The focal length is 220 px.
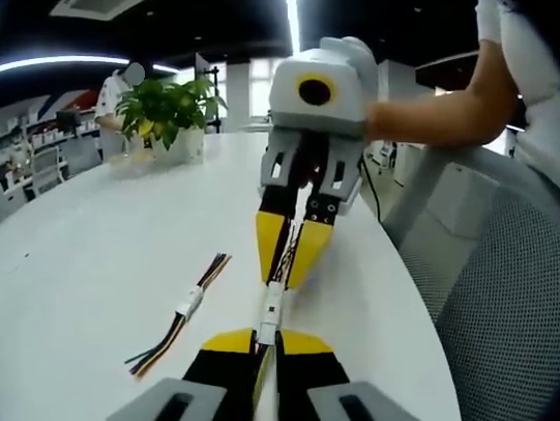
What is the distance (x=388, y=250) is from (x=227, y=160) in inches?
24.12

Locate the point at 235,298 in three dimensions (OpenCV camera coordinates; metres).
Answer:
(-0.040, 0.079, 0.184)

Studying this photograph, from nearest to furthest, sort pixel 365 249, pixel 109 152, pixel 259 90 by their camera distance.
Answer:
1. pixel 365 249
2. pixel 109 152
3. pixel 259 90

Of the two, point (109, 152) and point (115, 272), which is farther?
point (109, 152)

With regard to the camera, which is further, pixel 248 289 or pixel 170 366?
pixel 248 289

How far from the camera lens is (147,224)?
0.303 m

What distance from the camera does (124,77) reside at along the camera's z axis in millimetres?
1096

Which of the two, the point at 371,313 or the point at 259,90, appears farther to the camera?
the point at 259,90

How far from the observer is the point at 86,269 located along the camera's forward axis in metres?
0.191

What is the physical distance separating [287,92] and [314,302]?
0.177m

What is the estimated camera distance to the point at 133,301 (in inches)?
6.44

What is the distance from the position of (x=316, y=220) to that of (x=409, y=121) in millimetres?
227

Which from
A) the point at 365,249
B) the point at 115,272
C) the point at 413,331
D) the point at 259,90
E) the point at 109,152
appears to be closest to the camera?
the point at 413,331

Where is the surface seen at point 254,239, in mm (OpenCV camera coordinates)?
(-33, 36, 278)

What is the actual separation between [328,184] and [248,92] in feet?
17.899

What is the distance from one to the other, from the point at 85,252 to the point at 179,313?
214 mm

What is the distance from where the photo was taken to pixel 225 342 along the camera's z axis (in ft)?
0.274

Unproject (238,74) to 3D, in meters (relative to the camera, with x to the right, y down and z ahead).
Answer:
(-0.967, -3.377, 4.579)

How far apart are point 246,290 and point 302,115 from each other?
0.162 meters

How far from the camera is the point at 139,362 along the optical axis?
0.107 meters

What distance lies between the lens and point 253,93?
475.9 cm

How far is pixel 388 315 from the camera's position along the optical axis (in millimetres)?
165

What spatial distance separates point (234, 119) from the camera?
494.0 cm
